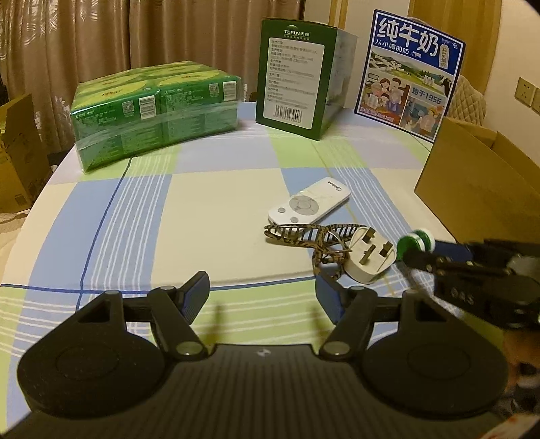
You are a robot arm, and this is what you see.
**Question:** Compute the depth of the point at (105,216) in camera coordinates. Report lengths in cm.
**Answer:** The depth is 24.7 cm.

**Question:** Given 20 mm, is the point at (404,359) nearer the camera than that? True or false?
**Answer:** false

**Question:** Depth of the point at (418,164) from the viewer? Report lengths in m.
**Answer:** Depth: 0.411 m.

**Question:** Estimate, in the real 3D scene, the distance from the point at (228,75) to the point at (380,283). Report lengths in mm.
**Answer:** Around 370 mm.

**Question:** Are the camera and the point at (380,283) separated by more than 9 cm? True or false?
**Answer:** true

